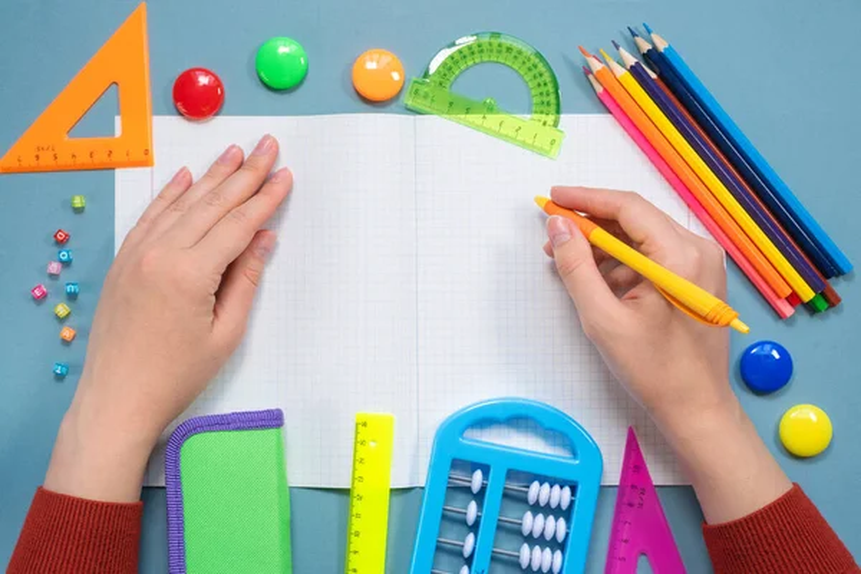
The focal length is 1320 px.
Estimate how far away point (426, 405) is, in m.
0.71
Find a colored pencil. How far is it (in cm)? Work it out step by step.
Pixel: (726, 162)
Opposite edges: (629, 27), (838, 303)
Span in the image = sqrt((838 - 629)^2 + (303 - 27)^2) = 346 px
True span: about 18.8 cm
Depth = focal length * true span / span in the image = 1320 * 18.8 / 346 = 71.7 cm
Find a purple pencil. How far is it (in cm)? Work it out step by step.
Pixel: (722, 171)
Opposite edges: (613, 42), (822, 289)
Span in the image = sqrt((822 - 613)^2 + (289 - 42)^2) = 324 px
True span: about 17.3 cm
Depth = focal length * true span / span in the image = 1320 * 17.3 / 324 = 70.5 cm
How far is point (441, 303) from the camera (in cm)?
71.1
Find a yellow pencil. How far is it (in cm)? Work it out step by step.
Pixel: (711, 180)
Opposite edges: (601, 50), (811, 297)
Span in the image = sqrt((811 - 601)^2 + (297 - 50)^2) = 324 px
True span: about 17.3 cm
Depth = focal length * true span / span in the image = 1320 * 17.3 / 324 = 70.5 cm
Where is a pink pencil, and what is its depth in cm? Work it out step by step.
Pixel: (689, 200)
Opposite edges: (583, 71), (787, 314)
Span in the image = sqrt((787 - 583)^2 + (314 - 71)^2) = 317 px
True span: about 17.2 cm
Depth = focal length * true span / span in the image = 1320 * 17.2 / 317 = 71.6 cm
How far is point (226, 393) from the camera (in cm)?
70.5
